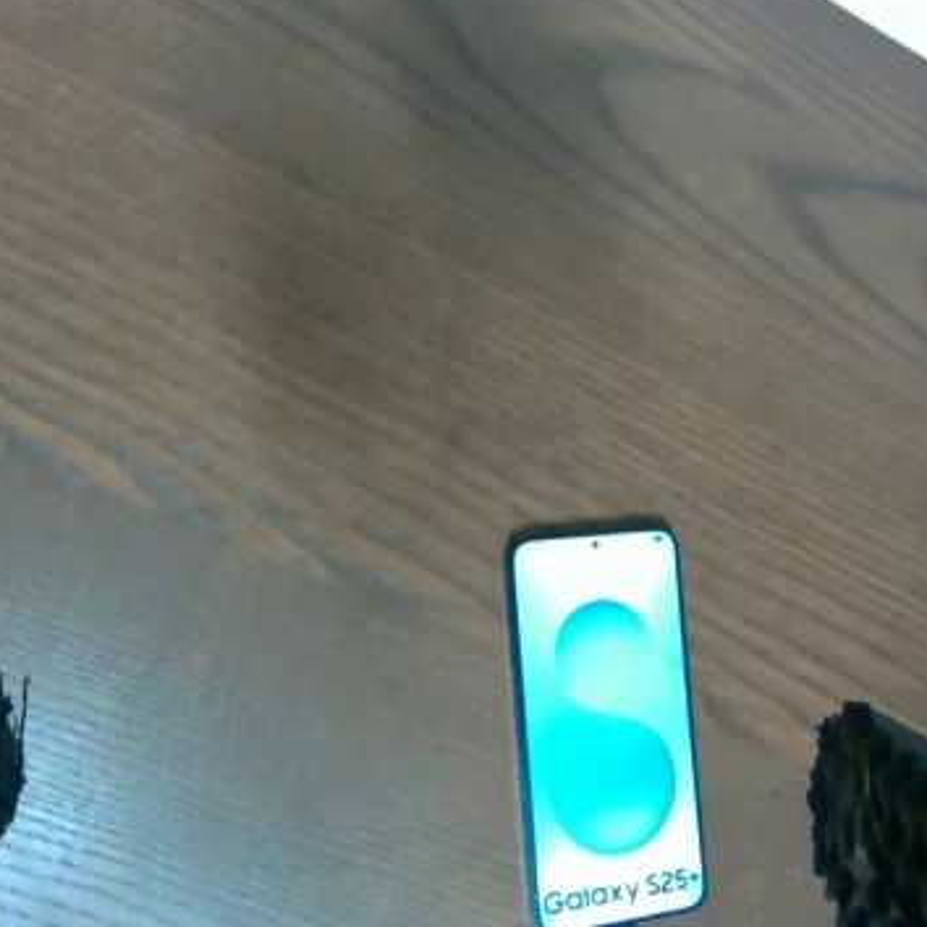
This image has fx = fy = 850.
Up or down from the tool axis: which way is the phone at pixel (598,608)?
down
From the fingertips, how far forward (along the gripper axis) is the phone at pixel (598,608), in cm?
21.6 cm
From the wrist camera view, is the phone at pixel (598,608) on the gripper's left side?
nope
